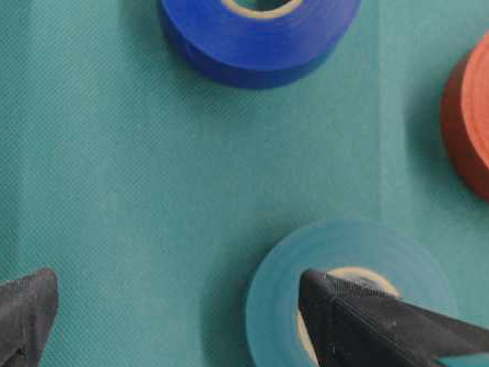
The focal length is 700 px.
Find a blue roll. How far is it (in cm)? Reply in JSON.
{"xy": [245, 48], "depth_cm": 24.2}
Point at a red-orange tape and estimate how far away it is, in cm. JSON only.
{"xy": [480, 98], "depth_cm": 24.1}
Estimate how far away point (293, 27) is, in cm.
24.4
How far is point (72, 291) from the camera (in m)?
0.243
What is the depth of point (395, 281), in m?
0.230
